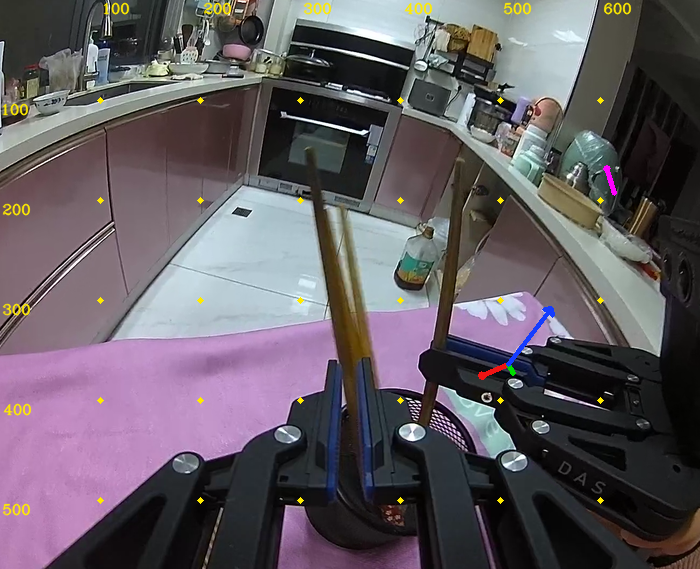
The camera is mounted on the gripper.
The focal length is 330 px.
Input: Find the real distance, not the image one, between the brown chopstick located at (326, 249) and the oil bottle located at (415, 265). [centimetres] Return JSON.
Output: {"result_cm": 143}
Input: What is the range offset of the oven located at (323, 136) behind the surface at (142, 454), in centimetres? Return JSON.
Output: {"result_cm": 171}
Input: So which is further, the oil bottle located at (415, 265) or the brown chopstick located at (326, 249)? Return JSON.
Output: {"result": "oil bottle"}
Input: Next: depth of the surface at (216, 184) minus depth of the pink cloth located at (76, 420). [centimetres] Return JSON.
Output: {"result_cm": 144}
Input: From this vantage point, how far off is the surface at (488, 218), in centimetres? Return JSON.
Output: {"result_cm": 133}
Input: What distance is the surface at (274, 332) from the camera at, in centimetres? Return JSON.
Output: {"result_cm": 30}
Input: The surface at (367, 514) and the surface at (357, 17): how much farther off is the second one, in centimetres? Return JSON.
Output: {"result_cm": 160}
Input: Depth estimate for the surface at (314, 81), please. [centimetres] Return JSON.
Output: {"result_cm": 175}
